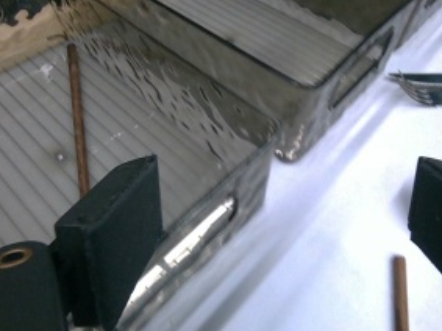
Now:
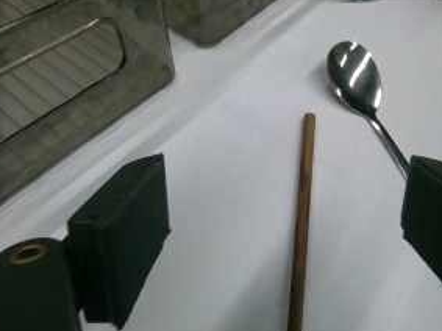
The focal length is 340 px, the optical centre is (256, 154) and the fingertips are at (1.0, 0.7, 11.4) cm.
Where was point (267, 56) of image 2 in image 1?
[350, 176]
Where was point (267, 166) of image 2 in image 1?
[363, 317]
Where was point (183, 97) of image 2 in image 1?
[273, 226]
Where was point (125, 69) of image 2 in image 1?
[232, 221]
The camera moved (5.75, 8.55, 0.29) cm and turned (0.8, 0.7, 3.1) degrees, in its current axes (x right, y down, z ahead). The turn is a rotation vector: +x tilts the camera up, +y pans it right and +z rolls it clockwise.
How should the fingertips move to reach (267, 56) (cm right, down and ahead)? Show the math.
Match in image 1: (350, 176)
Lens distortion: small
With the camera's turn undone = (350, 176) rotated by (-0.8, -0.7, -3.1) degrees = (347, 176)
Disparity in y = 176 - 56 = 120 px
Pixels from centre = 176 - 154 = 22 px
Depth = (focal length × move down - pixels from centre × move ahead) / disparity = (340 × 8.55 - 22 × 0.29) / 120 = (2907 - 6.38) / 120 = 2900.62 / 120 = 24.2 cm
Right of the camera = (x - centre x) × depth / focal length = (267 - 256) × 24.2 / 340 = 0.8 cm
Down from the camera = (y - centre y) × depth / focal length = (56 - 154) × 24.2 / 340 = -7.0 cm
Offset = (right, down, depth) - fingertips = (0.8, -7.0, 24.2) - (1.0, 0.7, 11.4) = (-0.2, -7.7, 12.8) cm
Between the fingers? no
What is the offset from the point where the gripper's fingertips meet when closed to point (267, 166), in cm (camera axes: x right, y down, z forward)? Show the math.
Match in image 1: (363, 317)
Lens distortion: small
With the camera's turn undone = (363, 317) rotated by (-0.8, -0.7, -3.1) degrees = (368, 316)
Disparity in y = 316 - 166 = 150 px
Pixels from centre = 316 - 154 = 162 px
Depth = (focal length × move down - pixels from centre × move ahead) / disparity = (340 × 8.55 - 162 × 0.29) / 150 = (2907 - 46.98) / 150 = 2860.02 / 150 = 19.1 cm
Right of the camera = (x - centre x) × depth / focal length = (267 - 256) × 19.1 / 340 = 0.6 cm
Down from the camera = (y - centre y) × depth / focal length = (166 - 154) × 19.1 / 340 = 0.7 cm
Offset = (right, down, depth) - fingertips = (0.6, 0.7, 19.1) - (1.0, 0.7, 11.4) = (-0.4, 0.0, 7.7) cm
Between the fingers? no
